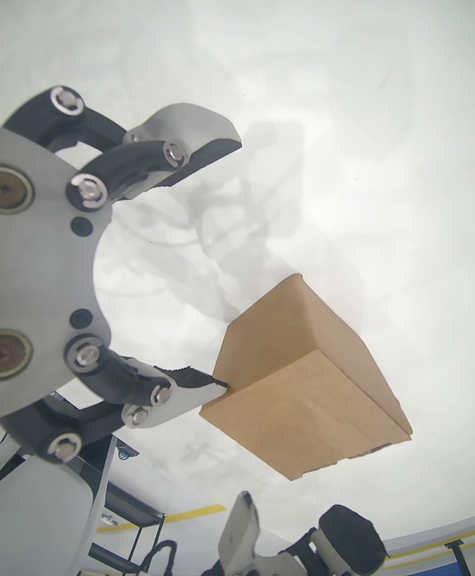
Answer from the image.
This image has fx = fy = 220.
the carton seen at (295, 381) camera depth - 0.097 meters
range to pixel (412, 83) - 0.107 meters
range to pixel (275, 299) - 0.151 meters
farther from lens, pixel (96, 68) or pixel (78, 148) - pixel (78, 148)
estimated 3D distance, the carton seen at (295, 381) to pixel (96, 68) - 0.219 meters
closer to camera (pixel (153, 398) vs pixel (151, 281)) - pixel (153, 398)
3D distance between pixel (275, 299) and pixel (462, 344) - 0.162 meters
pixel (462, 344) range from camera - 0.162 meters
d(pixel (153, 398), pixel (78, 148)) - 0.178 meters
